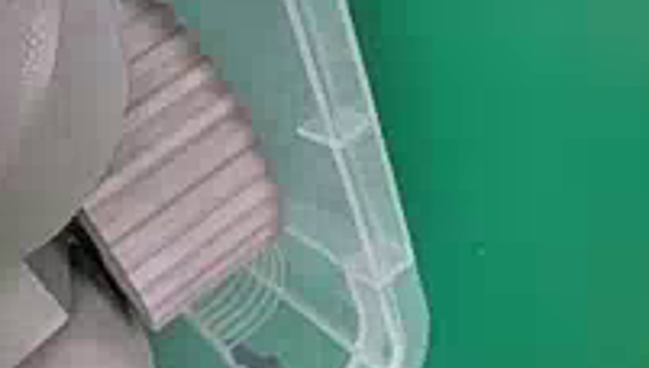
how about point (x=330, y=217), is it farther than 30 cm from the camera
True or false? false
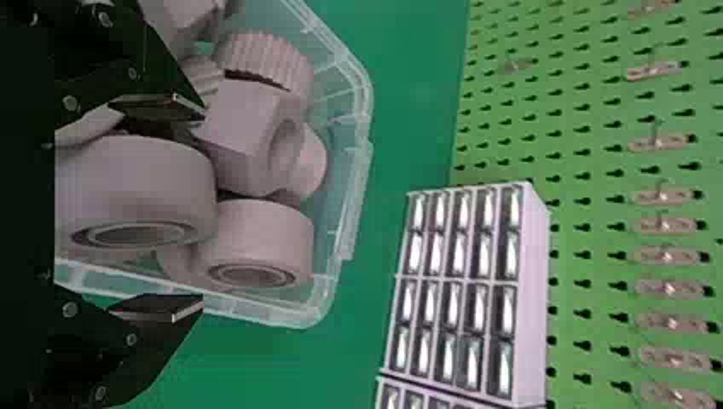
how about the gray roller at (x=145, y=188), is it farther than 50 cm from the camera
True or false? false
